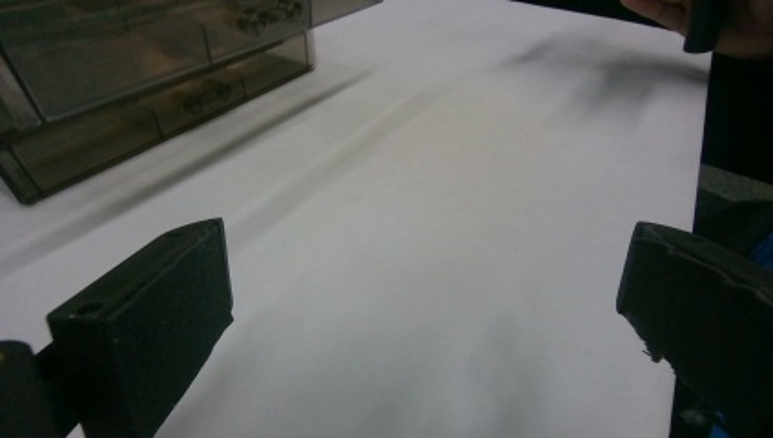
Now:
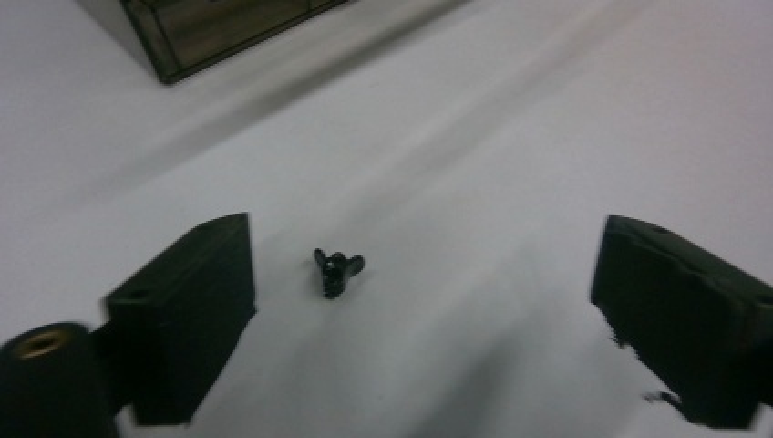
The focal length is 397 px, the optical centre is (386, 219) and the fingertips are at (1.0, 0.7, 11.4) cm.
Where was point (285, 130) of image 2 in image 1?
[130, 224]
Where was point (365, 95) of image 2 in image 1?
[202, 191]
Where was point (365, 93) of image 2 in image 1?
[203, 189]
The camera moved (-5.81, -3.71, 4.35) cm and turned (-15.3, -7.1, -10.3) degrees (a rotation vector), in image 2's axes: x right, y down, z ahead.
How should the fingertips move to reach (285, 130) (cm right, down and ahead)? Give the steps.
In image 1: (130, 224)
Lens distortion: small
With the camera's turn undone = (130, 224) rotated by (15.3, 7.1, 10.3) degrees = (197, 78)
Disparity in x = 197 - 285 = -88 px
Pixels from centre = 197 - 386 = -189 px
Depth = (focal length * move right - pixels from centre * move ahead) / disparity = (397 * (-5.81) - (-189) * 4.35) / (-88) = (-2306.57 - (-822.15)) / (-88) = -1484.42 / (-88) = 16.9 cm
Right of the camera = (x - centre x) * depth / focal length = (285 - 386) * 16.9 / 397 = -4.3 cm
Down from the camera = (y - centre y) * depth / focal length = (130 - 219) * 16.9 / 397 = -3.8 cm
From the fingertips = (right, down, depth) - fingertips = (-4.3, -3.8, 16.9) - (1.0, 0.7, 11.4) = (-5.3, -4.5, 5.5) cm
Between the fingers? no
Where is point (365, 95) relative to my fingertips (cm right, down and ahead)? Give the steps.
In image 1: (202, 191)
Lens distortion: small
With the camera's turn undone = (202, 191) rotated by (15.3, 7.1, 10.3) degrees = (266, 55)
Disparity in x = 266 - 365 = -99 px
Pixels from centre = 266 - 386 = -120 px
Depth = (focal length * move right - pixels from centre * move ahead) / disparity = (397 * (-5.81) - (-120) * 4.35) / (-99) = (-2306.57 - (-522)) / (-99) = -1784.57 / (-99) = 18.0 cm
Right of the camera = (x - centre x) * depth / focal length = (365 - 386) * 18.0 / 397 = -1.0 cm
Down from the camera = (y - centre y) * depth / focal length = (95 - 219) * 18.0 / 397 = -5.6 cm
From the fingertips = (right, down, depth) - fingertips = (-1.0, -5.6, 18.0) - (1.0, 0.7, 11.4) = (-2.0, -6.3, 6.6) cm
Between the fingers? no
